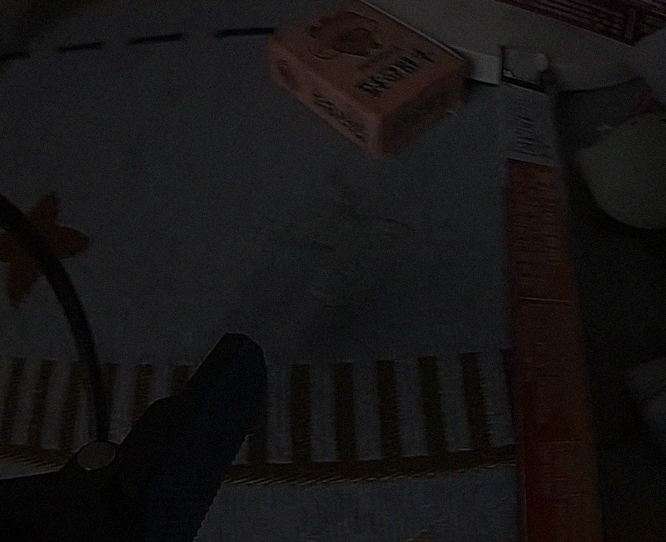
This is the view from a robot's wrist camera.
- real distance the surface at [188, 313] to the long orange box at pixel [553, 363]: 93 mm
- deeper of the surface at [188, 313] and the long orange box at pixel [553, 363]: The surface at [188, 313]
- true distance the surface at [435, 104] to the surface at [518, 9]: 61 mm
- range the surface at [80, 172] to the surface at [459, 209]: 127 mm
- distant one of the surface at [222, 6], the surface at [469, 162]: The surface at [222, 6]
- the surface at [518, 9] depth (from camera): 188 mm
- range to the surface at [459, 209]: 160 mm
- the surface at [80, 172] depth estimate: 177 mm
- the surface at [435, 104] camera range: 172 mm
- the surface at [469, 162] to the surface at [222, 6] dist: 135 mm
